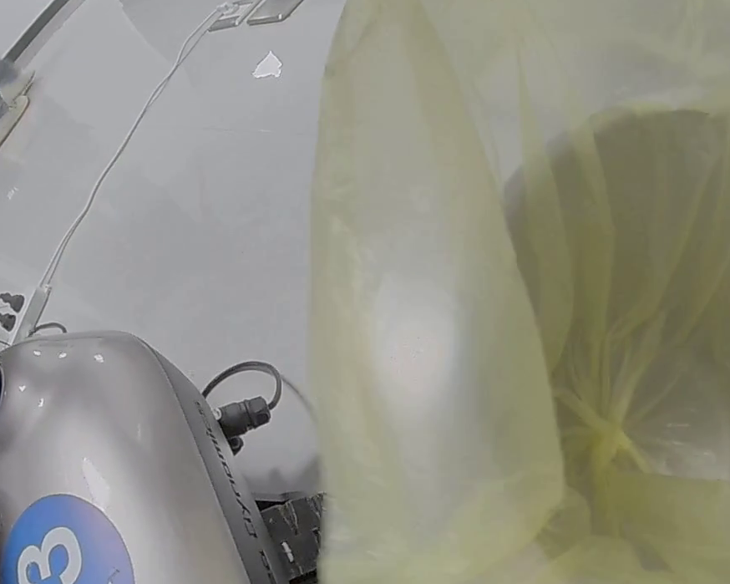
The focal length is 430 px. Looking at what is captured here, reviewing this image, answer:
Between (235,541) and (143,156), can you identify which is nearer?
(235,541)

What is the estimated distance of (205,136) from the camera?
2.386 feet

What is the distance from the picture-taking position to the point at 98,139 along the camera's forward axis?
93.6cm

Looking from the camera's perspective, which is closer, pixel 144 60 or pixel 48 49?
pixel 144 60

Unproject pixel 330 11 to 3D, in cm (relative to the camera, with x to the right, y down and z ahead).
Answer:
(-6.1, -54.8, 78.5)

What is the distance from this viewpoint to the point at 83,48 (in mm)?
1494

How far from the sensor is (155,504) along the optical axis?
169mm

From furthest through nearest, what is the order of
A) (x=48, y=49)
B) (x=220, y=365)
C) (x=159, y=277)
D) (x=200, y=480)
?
(x=48, y=49) > (x=159, y=277) > (x=220, y=365) > (x=200, y=480)

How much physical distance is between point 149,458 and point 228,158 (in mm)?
575

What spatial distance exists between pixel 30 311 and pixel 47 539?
2.417ft

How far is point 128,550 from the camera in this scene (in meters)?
0.151

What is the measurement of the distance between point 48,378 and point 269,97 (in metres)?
0.621

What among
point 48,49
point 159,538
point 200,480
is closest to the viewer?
point 159,538

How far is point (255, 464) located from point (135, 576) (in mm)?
274

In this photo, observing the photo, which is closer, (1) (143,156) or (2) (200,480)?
(2) (200,480)

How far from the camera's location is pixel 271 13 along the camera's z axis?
866 mm

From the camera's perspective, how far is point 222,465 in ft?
0.714

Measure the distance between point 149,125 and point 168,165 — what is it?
0.198 m

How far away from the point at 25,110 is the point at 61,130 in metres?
0.695

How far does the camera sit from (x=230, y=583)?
156mm

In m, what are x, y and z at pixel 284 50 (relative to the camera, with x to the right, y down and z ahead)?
(-0.144, -0.455, 0.767)

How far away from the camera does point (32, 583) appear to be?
14.2cm

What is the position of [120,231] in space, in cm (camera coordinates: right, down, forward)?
(-42.7, -11.9, 70.4)
